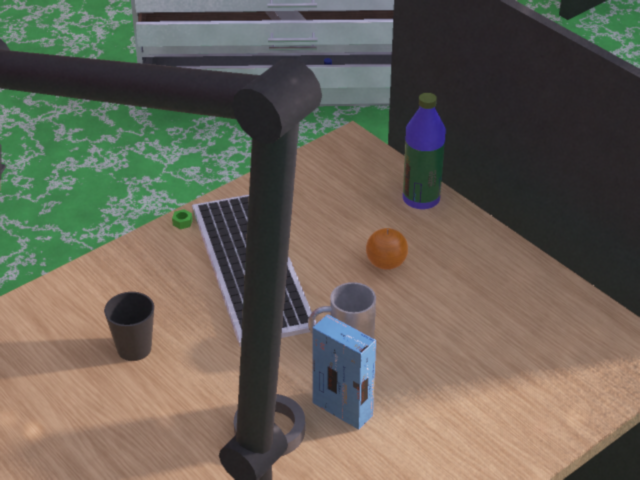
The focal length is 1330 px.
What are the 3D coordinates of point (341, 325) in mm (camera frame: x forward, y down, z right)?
(1936, 124, 31)

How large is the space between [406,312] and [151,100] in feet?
2.791

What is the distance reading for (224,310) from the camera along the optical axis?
2194 mm

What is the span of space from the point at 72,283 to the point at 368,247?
0.502 meters

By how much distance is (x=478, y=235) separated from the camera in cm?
233.8

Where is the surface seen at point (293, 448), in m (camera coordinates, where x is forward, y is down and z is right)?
(1.966, 0.307, -0.039)

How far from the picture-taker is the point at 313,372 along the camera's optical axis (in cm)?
199.3

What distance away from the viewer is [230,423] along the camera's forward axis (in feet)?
6.592

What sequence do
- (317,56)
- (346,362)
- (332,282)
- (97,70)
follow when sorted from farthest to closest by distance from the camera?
1. (317,56)
2. (332,282)
3. (346,362)
4. (97,70)

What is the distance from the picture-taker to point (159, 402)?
204.1 centimetres

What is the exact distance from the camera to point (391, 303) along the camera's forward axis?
2207 millimetres

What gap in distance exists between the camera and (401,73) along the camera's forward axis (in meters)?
2.591

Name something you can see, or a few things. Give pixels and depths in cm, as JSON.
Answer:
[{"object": "cup", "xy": [131, 324], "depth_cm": 213.0}, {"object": "nut", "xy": [182, 219], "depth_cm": 234.4}]

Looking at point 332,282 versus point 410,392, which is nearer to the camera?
point 410,392

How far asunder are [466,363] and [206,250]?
50.4 centimetres

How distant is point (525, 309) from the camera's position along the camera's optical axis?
219.7 cm

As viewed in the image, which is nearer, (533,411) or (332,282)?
(533,411)

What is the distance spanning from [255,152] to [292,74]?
97mm
